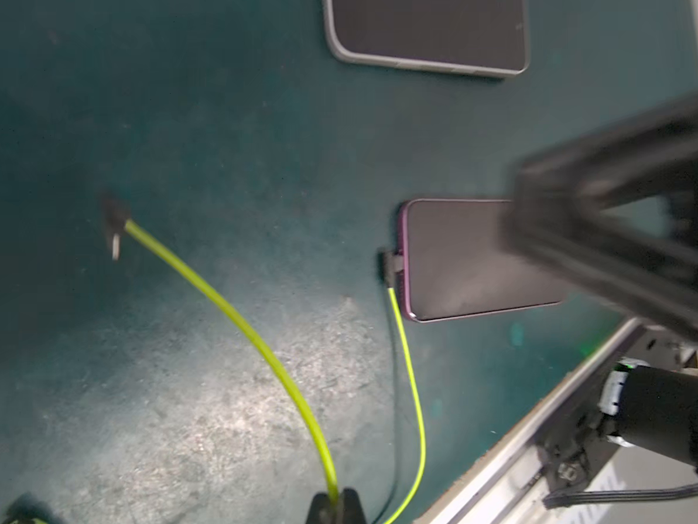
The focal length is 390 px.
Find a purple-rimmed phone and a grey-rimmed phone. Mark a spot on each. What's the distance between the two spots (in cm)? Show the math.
Purple-rimmed phone: at (462, 266), depth ≈ 26.1 cm
Grey-rimmed phone: at (430, 13), depth ≈ 23.6 cm
Gap in the image plane ≈ 14.3 cm
Depth gap = 26.1 − 23.6 = 2.5 cm
Total distance = √(gap in the image plane² + depth gap²) = √(14.3² + 2.5²) = 14.5 cm
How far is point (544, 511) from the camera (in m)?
0.314
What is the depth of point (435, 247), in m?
0.250
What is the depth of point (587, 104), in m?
0.310
